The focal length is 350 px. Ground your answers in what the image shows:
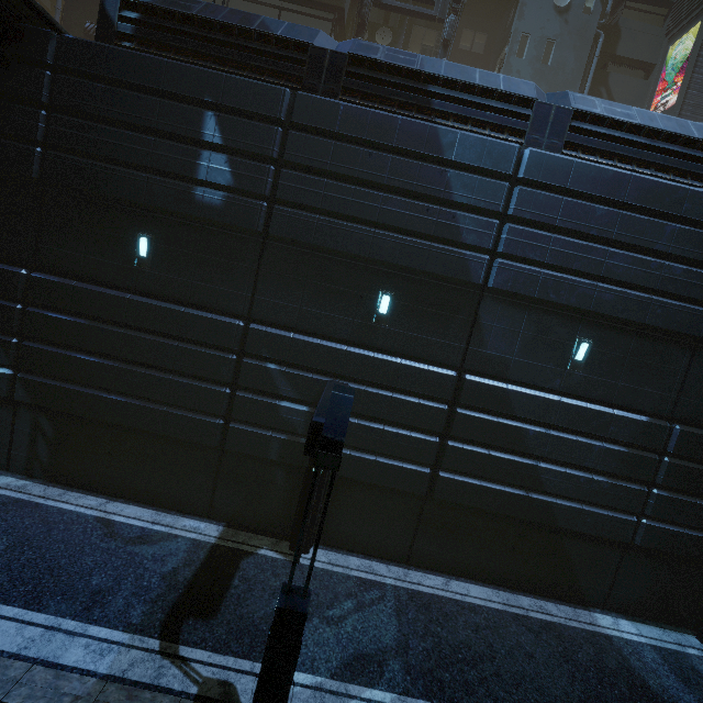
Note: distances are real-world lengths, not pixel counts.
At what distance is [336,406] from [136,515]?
8.23 metres

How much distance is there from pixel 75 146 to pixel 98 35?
2978 millimetres

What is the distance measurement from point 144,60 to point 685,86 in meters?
25.9

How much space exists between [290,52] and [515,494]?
13.3 m

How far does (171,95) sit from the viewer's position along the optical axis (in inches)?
350

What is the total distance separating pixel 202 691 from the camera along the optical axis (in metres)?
6.05

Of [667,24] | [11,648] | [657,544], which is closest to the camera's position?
[11,648]

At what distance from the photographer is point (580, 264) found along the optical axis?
29.9 ft

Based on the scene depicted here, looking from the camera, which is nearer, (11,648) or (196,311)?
(11,648)

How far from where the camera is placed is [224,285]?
376 inches

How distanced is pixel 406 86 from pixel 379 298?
18.2 feet

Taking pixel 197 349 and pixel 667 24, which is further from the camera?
pixel 667 24

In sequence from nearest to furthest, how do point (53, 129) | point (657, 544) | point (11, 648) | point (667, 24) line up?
1. point (11, 648)
2. point (53, 129)
3. point (657, 544)
4. point (667, 24)

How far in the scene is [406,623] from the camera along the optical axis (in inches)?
330

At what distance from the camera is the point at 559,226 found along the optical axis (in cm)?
905

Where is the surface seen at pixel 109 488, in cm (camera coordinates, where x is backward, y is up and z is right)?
(-1027, -399, -707)

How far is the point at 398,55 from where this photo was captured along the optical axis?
30.9 feet

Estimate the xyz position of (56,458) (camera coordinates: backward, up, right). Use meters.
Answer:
(-10.20, -3.11, -8.55)

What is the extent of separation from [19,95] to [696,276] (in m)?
18.0

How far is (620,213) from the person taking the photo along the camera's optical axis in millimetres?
8969

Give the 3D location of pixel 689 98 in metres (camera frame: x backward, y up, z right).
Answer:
(-18.84, 13.57, 18.11)

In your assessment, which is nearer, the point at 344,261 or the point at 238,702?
the point at 238,702

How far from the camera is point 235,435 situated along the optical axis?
980cm
